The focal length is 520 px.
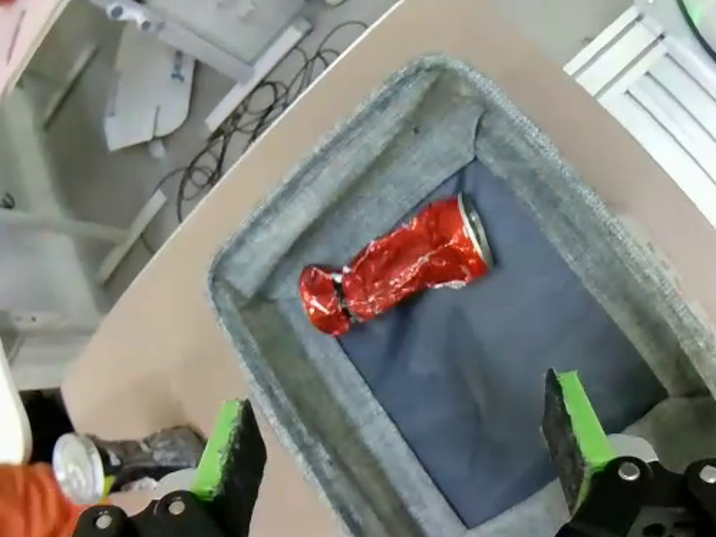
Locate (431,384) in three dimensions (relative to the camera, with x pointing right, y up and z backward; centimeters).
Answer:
(4.9, -7.8, -34.1)

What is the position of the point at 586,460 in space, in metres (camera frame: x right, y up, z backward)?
(0.051, -0.044, -0.104)

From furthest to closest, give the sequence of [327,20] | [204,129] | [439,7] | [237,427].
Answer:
1. [204,129]
2. [327,20]
3. [439,7]
4. [237,427]

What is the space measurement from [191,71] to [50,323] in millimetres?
975

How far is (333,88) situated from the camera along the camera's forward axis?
1.329ft

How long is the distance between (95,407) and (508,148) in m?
0.479

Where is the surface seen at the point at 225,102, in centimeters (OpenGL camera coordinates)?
(-42.1, 52.2, -155.7)

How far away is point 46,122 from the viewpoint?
2.131m

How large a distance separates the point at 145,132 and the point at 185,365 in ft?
4.855

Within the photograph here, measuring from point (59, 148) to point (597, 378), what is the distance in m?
2.402

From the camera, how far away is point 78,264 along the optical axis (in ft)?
5.779

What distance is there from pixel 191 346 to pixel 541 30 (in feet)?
3.601

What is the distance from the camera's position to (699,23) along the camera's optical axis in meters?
0.369

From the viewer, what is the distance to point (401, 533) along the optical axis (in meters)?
0.306

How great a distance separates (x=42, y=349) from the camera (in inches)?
61.26

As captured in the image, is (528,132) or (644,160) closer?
(528,132)

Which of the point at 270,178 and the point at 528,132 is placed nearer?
the point at 528,132

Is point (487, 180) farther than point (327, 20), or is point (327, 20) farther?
point (327, 20)

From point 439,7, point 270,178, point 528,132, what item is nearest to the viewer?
point 528,132

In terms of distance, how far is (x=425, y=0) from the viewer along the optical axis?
37.5 centimetres

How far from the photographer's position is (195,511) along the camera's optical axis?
10.1 cm

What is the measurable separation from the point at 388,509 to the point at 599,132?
284 mm

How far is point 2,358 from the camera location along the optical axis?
63.4cm
